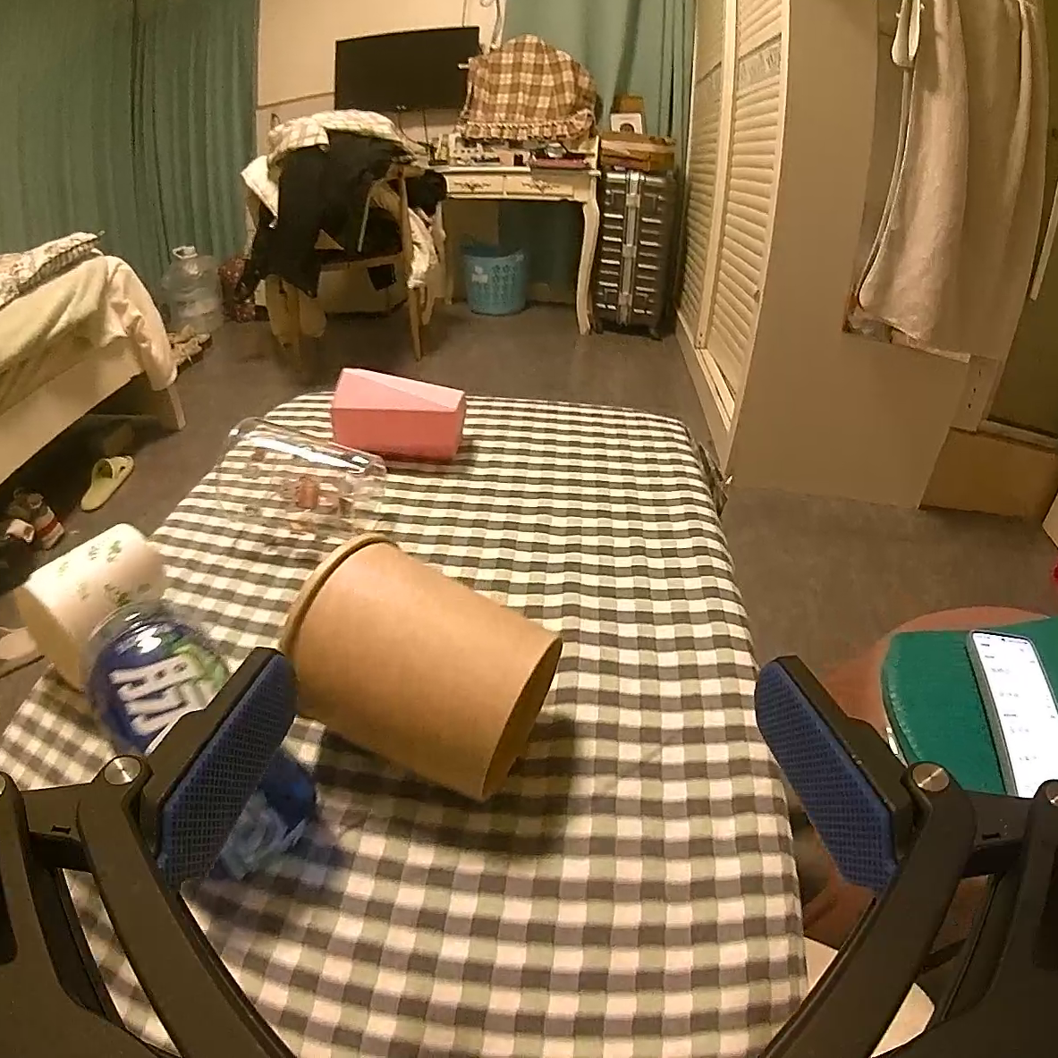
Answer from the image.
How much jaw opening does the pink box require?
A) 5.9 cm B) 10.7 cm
A
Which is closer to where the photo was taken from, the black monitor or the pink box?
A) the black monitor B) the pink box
B
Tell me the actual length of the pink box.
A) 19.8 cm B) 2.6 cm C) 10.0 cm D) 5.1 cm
C
